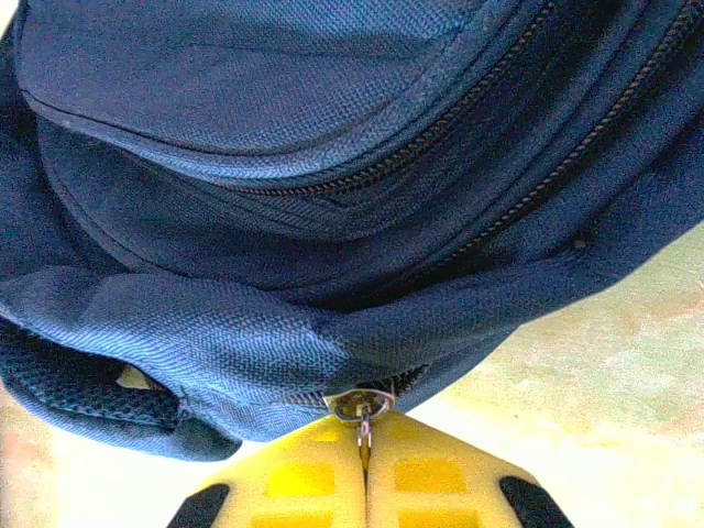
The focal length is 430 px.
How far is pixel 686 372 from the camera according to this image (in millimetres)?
133

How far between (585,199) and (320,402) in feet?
0.21

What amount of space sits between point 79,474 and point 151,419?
0.13 m

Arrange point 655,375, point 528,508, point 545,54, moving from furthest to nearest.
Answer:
point 655,375 → point 545,54 → point 528,508

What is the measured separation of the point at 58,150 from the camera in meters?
0.16

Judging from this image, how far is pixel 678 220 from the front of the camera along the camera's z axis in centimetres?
8.2

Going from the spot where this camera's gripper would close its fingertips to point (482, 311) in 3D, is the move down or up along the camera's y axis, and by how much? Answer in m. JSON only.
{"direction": "up", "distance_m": 0.028}

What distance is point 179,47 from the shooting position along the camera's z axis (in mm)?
109

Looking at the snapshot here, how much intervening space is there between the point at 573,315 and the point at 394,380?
0.09m

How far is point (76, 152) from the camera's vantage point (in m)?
0.15

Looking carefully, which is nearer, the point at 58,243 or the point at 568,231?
the point at 568,231

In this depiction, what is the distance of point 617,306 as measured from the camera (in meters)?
0.14

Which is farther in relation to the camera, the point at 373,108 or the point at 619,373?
the point at 619,373

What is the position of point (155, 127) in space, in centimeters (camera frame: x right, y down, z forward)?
(-4.6, -3.2, 9.8)

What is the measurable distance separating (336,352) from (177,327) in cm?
3.1

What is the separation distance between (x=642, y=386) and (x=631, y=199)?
82 millimetres

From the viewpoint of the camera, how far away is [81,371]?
134mm

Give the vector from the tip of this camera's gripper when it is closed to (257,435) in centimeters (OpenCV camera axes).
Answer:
(-2.7, 0.8, 1.9)

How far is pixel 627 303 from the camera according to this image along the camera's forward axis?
14.2 centimetres

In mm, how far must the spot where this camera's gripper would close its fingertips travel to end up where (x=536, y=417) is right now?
81

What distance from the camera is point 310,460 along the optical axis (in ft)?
0.23

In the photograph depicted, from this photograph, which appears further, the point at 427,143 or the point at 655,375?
the point at 655,375

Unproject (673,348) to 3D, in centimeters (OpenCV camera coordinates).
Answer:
(10.2, 2.7, 13.5)

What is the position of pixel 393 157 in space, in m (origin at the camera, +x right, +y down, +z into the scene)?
(0.007, -0.019, 0.077)

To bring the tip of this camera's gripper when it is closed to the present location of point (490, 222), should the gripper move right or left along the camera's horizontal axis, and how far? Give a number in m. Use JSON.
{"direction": "right", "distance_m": 0.025}

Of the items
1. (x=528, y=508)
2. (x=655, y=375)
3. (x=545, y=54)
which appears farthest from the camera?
(x=655, y=375)

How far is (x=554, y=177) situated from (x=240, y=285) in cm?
6.6
